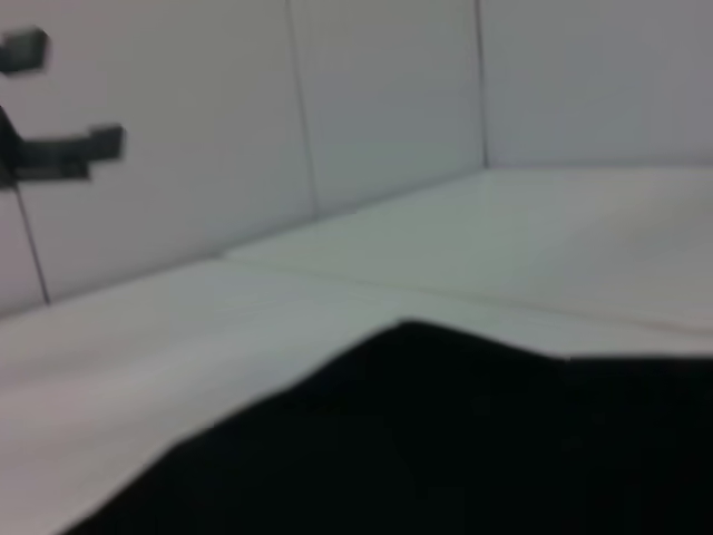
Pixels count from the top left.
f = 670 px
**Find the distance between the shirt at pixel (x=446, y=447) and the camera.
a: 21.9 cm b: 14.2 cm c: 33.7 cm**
c: 33.7 cm

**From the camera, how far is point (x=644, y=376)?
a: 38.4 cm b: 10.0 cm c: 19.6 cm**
a: 38.4 cm

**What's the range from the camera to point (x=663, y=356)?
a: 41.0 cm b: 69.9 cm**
a: 41.0 cm

